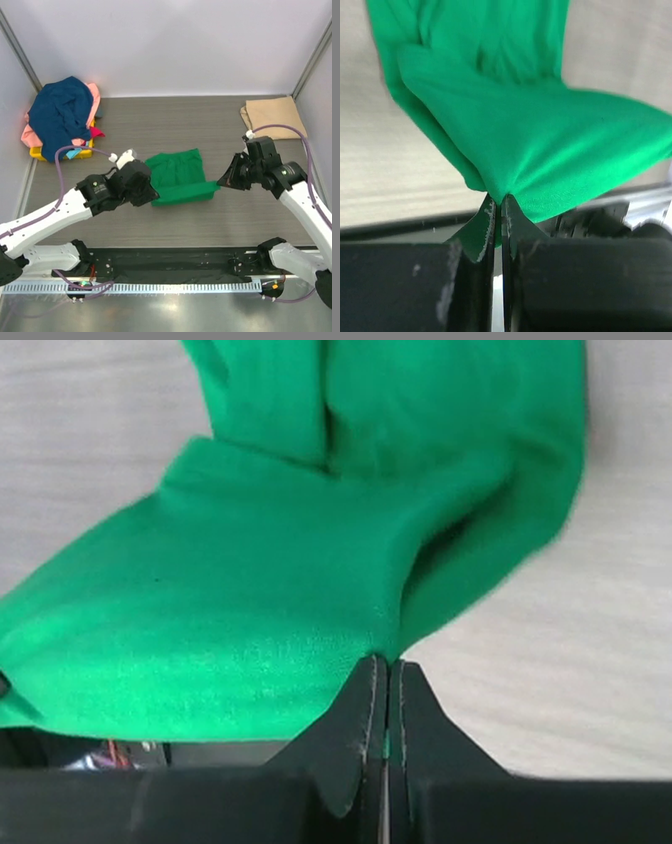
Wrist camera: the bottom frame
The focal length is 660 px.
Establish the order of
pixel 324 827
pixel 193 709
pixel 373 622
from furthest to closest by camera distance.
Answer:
pixel 193 709
pixel 373 622
pixel 324 827

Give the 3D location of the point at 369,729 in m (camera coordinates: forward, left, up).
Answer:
(0.097, -0.005, -0.020)

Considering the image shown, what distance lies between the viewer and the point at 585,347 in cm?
25.7

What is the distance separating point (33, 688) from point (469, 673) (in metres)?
0.207

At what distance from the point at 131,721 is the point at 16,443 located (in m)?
0.412

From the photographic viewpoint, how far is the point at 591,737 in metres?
0.318

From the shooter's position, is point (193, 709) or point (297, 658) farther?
point (193, 709)

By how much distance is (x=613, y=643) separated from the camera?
29.3cm

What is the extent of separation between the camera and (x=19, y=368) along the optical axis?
1.661 feet

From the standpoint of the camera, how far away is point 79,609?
0.235 metres

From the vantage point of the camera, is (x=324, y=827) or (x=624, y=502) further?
(x=624, y=502)

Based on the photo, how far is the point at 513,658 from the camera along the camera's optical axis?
1.082ft

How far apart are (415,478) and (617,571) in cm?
9.9

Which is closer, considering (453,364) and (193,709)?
(193,709)

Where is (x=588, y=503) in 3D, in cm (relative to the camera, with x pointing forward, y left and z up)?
(27.8, -11.0, 3.9)

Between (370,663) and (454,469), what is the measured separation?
0.565ft

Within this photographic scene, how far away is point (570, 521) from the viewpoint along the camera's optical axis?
0.938ft

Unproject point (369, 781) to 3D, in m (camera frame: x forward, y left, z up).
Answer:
(0.077, -0.004, -0.022)

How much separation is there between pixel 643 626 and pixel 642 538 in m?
0.041

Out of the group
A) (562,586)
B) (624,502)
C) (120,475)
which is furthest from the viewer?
(120,475)

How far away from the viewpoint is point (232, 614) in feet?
0.637

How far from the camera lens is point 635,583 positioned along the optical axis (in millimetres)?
277

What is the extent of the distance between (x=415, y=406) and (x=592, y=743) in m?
0.187
